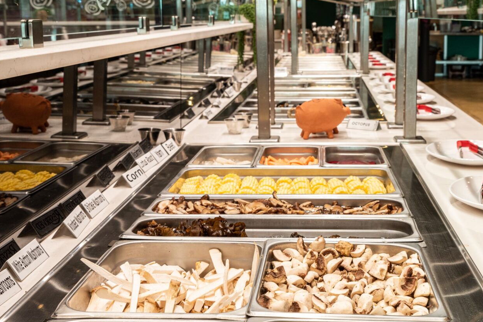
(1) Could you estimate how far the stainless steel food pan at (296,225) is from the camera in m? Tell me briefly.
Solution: Depth: 1.53 meters.
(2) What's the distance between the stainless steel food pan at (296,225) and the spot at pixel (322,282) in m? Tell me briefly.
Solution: approx 0.24 meters
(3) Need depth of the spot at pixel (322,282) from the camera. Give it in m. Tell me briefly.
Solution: 1.31 meters.
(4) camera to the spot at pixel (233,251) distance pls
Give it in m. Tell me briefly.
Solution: 1.42 meters or so.
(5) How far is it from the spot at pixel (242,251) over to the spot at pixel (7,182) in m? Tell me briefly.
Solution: 0.41 meters or so.
